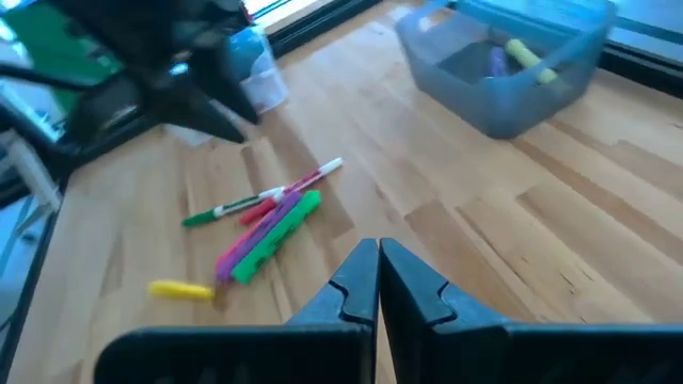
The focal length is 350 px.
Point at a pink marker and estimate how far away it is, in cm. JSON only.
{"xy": [321, 172], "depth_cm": 40.6}
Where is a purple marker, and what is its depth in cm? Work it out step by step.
Pixel: (292, 197)
Edge pixels: (217, 280), (301, 193)
Size in the image = √((301 − 217)² + (280 − 193)²) = 121 px
True size ≈ 12.3 cm
Depth = focal length × true size / size in the image = 350 × 12.3 / 121 = 35.6 cm
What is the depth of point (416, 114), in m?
0.42
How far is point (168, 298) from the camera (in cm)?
36.7
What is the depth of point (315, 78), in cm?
56.5
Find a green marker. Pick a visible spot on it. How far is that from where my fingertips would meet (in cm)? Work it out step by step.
Where the fingertips would meet: at (381, 252), depth ≈ 10.9 cm
Green marker: at (245, 270), depth ≈ 34.0 cm
Ahead = object depth − fingertip depth = 34.0 − 10.9 = 23.1 cm
Right of the fingertips ≈ -11.0 cm
Down from the fingertips ≈ 5.7 cm
Total distance = √(ahead² + right² + down²) = √(23.1² + (-11.0)² + 5.7²) = 26.2 cm
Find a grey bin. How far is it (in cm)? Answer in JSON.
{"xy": [504, 105], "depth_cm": 31.9}
